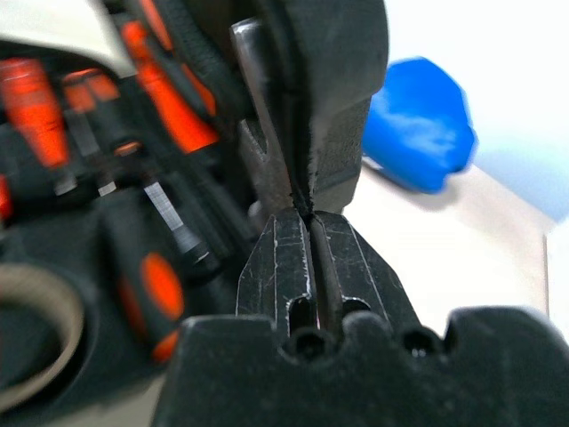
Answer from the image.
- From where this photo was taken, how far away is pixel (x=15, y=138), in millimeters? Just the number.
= 160
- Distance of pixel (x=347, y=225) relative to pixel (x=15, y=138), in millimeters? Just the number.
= 159
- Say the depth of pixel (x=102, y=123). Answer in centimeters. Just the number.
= 17.5
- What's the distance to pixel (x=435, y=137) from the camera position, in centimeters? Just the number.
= 32.7
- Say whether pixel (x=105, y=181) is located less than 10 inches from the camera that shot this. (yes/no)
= Yes
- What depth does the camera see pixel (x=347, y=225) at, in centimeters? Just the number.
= 9.2
